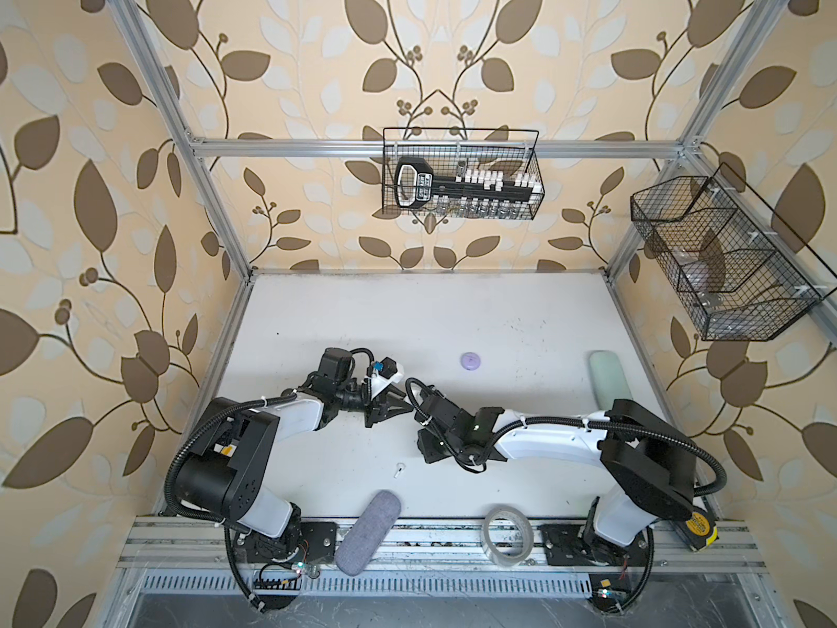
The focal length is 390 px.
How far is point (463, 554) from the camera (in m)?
0.74
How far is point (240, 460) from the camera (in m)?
0.46
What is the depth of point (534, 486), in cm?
84.7
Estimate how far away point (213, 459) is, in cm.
47.1
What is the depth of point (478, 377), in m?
0.99
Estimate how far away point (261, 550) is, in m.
0.69
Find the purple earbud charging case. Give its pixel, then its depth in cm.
(470, 361), 100.3 cm
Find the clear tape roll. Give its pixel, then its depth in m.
(507, 534), 0.766 m
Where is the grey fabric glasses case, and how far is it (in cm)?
(364, 537), 72.9 cm
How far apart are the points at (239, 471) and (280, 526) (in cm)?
24.3
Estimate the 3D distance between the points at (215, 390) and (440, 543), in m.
0.66
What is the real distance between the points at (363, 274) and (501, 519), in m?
0.77
